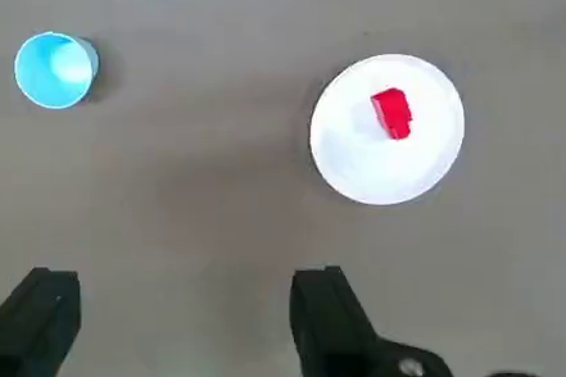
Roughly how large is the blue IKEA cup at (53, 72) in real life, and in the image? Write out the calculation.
True size ≈ 8.3 cm
Edges: (42, 106), (66, 35)
Size in pixels = √((66 − 42)² + (106 − 35)²) = 75 px
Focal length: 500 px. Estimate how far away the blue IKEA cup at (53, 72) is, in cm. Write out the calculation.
Depth = focal length × true size / size in pixels = 500 × 8.3 / 75 = 55.3 cm
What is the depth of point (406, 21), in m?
0.576
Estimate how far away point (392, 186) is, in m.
0.611
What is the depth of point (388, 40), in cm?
58.1
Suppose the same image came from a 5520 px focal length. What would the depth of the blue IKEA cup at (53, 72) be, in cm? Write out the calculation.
Depth = focal length × true size / size in pixels = 5520 × 8.3 / 75 = 610.9 cm
